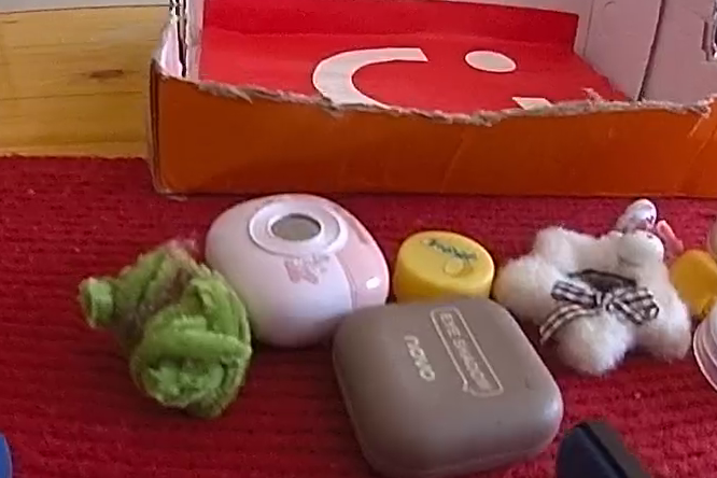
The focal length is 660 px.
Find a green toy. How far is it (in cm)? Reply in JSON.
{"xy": [181, 323], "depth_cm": 14.5}
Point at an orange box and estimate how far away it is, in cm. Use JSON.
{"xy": [701, 124], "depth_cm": 22.0}
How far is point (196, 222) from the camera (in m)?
0.225
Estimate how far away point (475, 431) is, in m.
0.133
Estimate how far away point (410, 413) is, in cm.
13.5
